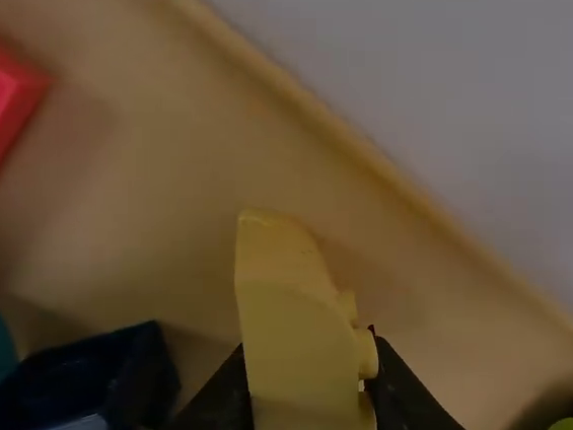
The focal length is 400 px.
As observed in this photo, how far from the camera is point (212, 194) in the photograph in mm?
90

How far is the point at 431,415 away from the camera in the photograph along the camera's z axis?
60 mm

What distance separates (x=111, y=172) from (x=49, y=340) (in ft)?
0.149

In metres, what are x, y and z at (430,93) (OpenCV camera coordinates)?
(0.033, -0.028, 0.088)

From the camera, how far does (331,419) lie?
0.242 ft

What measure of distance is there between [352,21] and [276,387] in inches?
2.93

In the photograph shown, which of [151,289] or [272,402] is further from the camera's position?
[151,289]

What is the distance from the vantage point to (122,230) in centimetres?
9.0

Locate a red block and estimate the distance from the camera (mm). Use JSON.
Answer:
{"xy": [1, 101], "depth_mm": 69}

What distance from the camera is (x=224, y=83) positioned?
0.269ft

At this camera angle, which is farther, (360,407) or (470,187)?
(470,187)

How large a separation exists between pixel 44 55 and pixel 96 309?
56 millimetres

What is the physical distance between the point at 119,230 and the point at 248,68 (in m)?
0.046

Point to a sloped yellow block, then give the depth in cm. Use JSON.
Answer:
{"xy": [291, 345], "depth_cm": 7.1}

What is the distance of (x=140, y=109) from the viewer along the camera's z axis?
0.270 ft

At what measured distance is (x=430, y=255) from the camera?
3.94 inches

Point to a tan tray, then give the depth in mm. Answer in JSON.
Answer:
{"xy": [314, 105], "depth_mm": 78}

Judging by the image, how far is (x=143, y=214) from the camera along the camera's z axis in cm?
9.0

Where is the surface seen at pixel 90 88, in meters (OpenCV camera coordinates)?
(-0.039, -0.025, 0.080)
